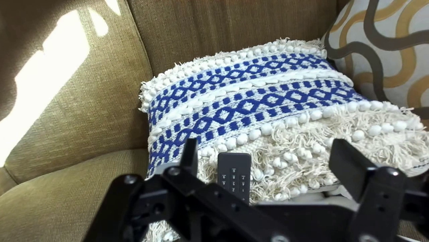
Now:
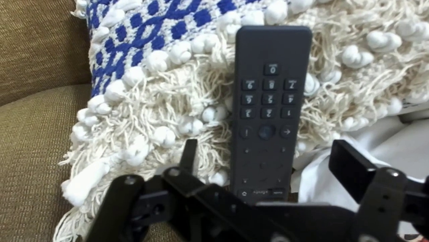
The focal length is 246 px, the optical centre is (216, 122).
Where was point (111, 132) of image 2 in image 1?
hidden
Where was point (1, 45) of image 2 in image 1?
[92, 123]
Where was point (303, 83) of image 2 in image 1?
[249, 177]
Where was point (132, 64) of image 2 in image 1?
[173, 156]
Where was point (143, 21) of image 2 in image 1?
[181, 129]
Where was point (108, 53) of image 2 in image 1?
[160, 144]
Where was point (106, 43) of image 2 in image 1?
[159, 137]
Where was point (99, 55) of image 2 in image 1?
[155, 143]
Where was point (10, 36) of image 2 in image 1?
[98, 118]
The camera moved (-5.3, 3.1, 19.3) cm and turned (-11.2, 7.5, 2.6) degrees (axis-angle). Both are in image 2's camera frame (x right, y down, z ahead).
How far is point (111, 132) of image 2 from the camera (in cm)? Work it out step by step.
Match in image 1: hidden, so can't triangulate
Estimated depth ≈ 19.0 cm
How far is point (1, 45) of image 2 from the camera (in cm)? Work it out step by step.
Match in image 1: (92, 123)
Lens distortion: small
Corrected for the turn = (92, 123) rotated by (11.2, -7.5, -2.6) degrees = (45, 79)
Parallax in x = 45 - 1 = 44 px
Pixels from centre = 45 - 216 = -171 px
Depth = (focal length * move right - pixels from centre * move ahead) / parallax = (246 * (-5.3) - (-171) * 19.3) / 44 = (-1303.8 - (-3300.3)) / 44 = 1996.5 / 44 = 45.4 cm
